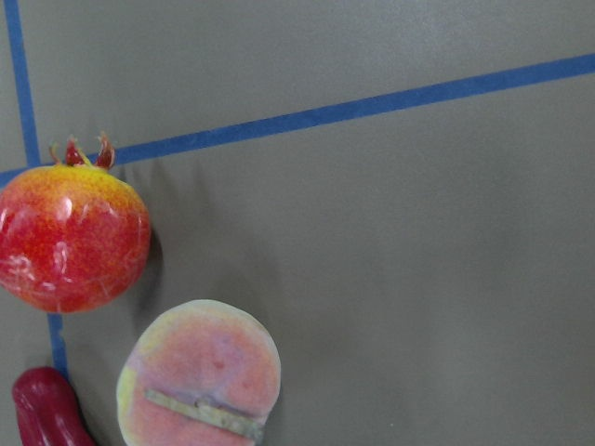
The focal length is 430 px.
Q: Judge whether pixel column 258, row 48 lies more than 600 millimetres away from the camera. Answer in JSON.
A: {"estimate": false}
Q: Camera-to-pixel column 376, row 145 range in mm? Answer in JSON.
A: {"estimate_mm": 241}
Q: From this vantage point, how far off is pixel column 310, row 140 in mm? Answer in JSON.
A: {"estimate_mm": 247}
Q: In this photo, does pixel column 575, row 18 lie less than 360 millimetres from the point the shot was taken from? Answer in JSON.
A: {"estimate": true}
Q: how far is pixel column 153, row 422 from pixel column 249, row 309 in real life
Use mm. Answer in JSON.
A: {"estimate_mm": 80}
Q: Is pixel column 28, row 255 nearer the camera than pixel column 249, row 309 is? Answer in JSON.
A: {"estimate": true}
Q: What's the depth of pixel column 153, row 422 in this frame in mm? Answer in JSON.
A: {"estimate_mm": 195}
